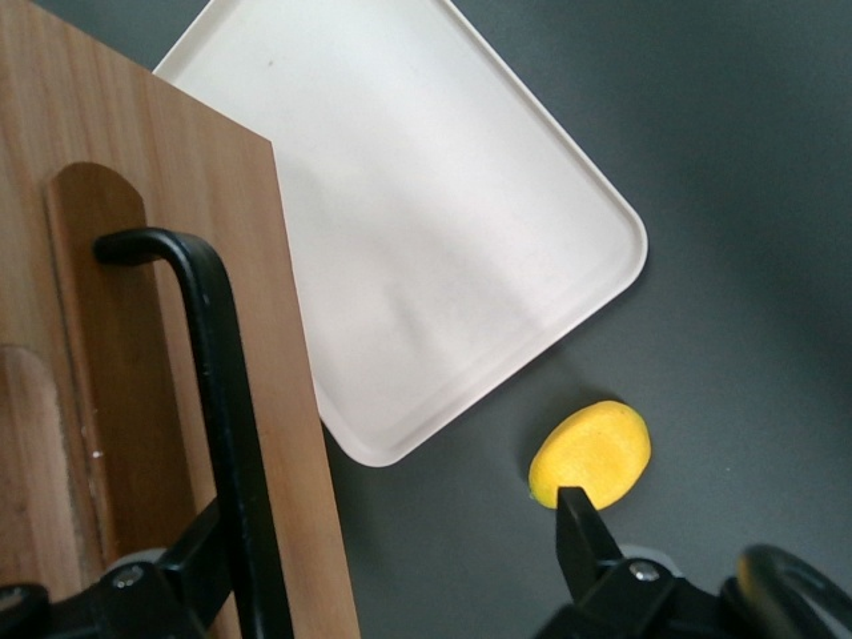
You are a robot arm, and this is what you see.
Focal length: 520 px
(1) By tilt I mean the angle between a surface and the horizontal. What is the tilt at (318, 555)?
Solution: Around 89°
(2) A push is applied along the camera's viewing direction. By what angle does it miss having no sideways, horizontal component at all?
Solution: Around 18°
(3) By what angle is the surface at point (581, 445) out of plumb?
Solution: Around 84°
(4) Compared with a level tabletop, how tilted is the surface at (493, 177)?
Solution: Around 0°
